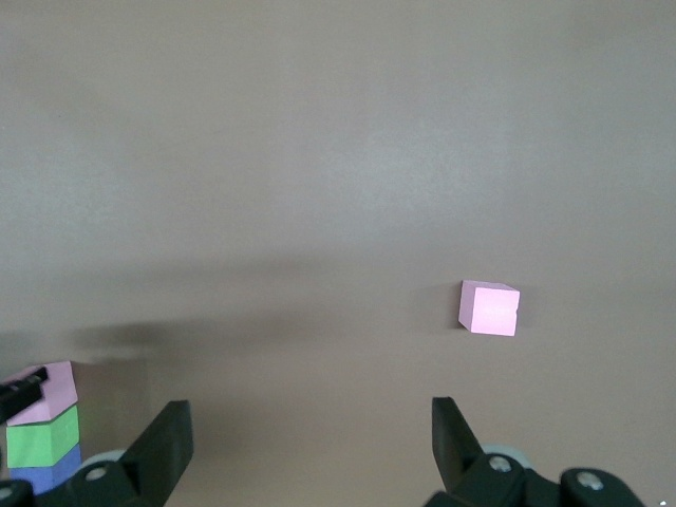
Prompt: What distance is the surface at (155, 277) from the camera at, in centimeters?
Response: Depth: 59.3 centimeters.

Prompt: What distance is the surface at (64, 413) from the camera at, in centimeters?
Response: Depth: 58.4 centimeters.

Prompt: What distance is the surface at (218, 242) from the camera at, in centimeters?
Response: Depth: 58.7 centimeters.

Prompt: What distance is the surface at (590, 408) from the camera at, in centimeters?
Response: Depth: 62.2 centimeters.

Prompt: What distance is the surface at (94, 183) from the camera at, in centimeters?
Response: Depth: 57.6 centimeters.

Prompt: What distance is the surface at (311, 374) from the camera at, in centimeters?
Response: Depth: 61.2 centimeters.

